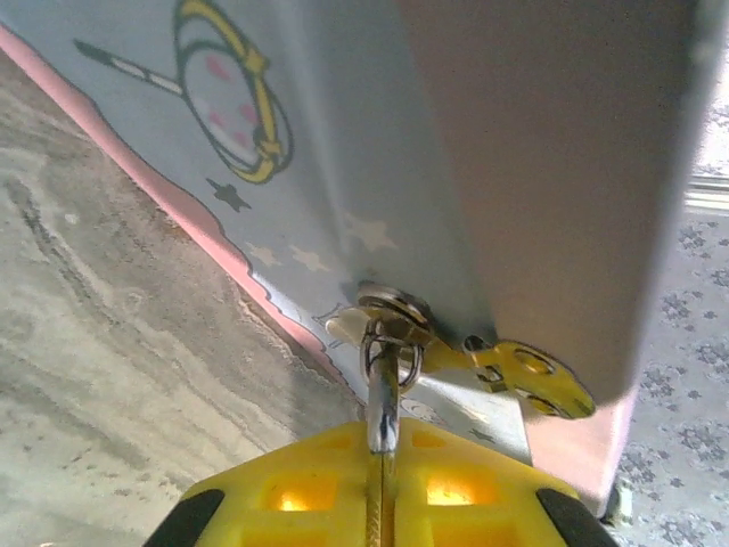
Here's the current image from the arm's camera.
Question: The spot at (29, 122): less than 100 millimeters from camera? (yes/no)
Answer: yes

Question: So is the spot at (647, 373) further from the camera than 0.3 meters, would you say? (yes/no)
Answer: yes

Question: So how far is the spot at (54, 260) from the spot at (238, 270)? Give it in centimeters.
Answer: 3.2 centimeters

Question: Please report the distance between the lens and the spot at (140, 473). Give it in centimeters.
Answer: 8.5 centimeters

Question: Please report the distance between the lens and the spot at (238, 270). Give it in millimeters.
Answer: 90 millimeters

